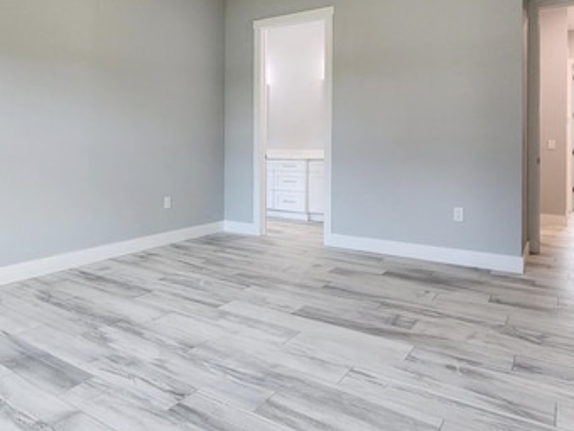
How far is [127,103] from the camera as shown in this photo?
373cm

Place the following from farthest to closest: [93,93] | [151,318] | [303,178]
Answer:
1. [303,178]
2. [93,93]
3. [151,318]

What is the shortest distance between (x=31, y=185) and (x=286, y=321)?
6.84 ft

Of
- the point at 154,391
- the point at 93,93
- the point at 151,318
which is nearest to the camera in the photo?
the point at 154,391

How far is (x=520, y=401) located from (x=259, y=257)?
240cm

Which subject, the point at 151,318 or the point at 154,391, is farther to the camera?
the point at 151,318

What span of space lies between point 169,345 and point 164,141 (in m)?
2.43

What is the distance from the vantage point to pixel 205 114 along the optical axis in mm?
4627

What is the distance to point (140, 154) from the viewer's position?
3.94 meters

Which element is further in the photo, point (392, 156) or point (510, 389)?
point (392, 156)

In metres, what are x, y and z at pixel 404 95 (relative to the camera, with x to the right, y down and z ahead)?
(1.04, -1.10, 3.89)

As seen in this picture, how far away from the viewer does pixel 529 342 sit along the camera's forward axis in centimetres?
244

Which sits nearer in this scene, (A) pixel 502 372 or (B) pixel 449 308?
(A) pixel 502 372

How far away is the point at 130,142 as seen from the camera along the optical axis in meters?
3.82

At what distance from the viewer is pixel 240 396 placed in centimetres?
187

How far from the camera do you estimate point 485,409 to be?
1.84 metres

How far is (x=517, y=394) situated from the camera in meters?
1.96

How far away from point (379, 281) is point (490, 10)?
91.3 inches

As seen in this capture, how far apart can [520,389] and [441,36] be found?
110 inches

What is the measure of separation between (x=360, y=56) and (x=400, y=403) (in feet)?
10.1

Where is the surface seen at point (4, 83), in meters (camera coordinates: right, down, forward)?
(-1.98, -0.92, 2.81)

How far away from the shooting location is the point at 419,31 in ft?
12.2

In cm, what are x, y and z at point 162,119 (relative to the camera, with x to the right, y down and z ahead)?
(-123, -96, 412)
